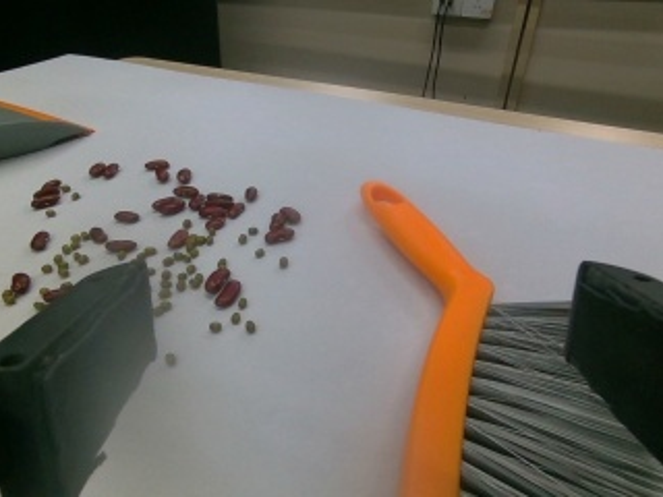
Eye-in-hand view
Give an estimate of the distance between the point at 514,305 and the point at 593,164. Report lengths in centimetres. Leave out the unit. 18.1
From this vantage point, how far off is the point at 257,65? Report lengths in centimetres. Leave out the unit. 168.7
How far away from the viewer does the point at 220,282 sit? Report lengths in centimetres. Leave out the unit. 21.1
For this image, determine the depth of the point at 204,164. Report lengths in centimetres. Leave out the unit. 31.8
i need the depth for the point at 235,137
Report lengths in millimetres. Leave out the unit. 358
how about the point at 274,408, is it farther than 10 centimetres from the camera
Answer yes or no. yes
